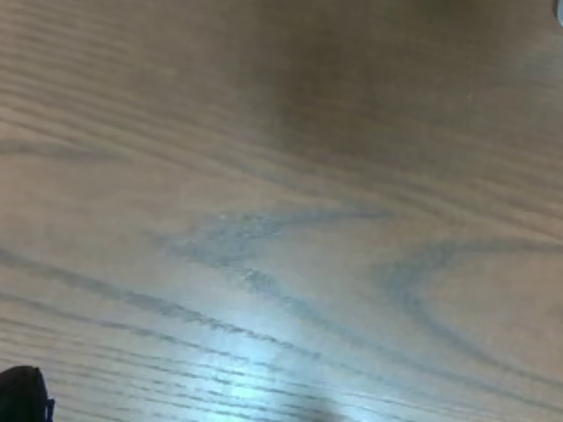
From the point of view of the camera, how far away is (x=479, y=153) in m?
0.29

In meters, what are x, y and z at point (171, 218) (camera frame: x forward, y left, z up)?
(0.309, 0.056, -0.003)

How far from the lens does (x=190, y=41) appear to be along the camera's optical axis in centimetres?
30.6

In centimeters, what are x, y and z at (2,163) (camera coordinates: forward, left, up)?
(31.5, 14.3, 2.5)

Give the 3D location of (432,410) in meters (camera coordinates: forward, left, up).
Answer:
(0.301, -0.081, -0.107)

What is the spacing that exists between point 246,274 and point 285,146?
0.07 metres

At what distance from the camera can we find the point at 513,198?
29.4 centimetres

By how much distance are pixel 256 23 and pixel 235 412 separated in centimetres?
20.6

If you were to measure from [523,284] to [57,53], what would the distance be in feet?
0.90

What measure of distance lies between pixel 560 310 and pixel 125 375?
0.23 metres

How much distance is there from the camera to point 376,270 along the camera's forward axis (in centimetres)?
30.1

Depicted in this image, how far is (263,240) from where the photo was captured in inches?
12.03

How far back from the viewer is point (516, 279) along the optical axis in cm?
29.5

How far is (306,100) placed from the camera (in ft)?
0.99

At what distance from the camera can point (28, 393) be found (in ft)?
0.30

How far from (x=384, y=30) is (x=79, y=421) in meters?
0.26

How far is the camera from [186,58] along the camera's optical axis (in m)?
0.31

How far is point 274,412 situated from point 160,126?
0.532ft
